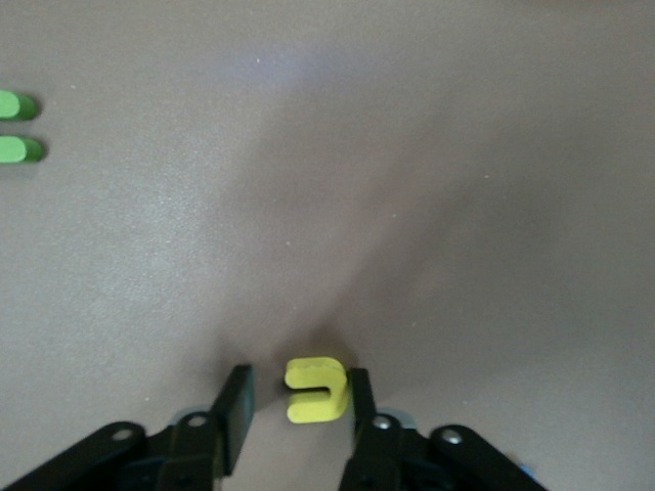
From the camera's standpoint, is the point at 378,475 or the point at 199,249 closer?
the point at 378,475

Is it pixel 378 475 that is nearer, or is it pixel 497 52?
pixel 378 475

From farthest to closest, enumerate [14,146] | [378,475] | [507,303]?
[507,303] → [14,146] → [378,475]

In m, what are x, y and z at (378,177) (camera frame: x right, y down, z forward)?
(0.018, -0.026, 0.149)

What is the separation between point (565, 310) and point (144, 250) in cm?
16.8

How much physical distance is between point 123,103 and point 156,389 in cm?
10.9

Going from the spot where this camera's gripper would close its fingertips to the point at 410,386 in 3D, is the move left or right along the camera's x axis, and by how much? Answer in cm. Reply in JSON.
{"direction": "right", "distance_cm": 4.4}

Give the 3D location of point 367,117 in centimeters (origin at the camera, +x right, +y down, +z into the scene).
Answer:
(1.4, -4.8, 14.5)

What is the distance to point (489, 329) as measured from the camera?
0.160 m

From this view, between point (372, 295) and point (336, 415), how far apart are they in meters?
0.048

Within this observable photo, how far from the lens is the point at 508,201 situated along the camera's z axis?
0.153 m

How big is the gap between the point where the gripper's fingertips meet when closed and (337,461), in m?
0.033

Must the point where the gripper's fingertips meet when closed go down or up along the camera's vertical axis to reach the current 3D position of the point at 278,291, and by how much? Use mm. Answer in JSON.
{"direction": "up", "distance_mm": 43}

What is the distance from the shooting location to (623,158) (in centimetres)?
15.3

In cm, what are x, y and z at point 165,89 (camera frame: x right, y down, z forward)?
(-5.9, -5.6, 14.0)

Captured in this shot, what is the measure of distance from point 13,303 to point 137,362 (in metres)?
0.051

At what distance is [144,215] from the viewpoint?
14.6 centimetres

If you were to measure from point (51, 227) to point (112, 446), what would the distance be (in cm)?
8.6

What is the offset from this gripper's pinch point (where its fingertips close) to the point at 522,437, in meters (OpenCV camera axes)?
(0.093, 0.021, 0.004)

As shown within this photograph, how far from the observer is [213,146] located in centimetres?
14.4

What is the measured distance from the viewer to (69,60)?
0.137 m

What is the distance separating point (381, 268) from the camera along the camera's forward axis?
154 mm

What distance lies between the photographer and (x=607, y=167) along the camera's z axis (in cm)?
15.3

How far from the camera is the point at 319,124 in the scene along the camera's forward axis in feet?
0.475

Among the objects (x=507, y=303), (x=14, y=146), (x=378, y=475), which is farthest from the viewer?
(x=507, y=303)

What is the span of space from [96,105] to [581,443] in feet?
0.776
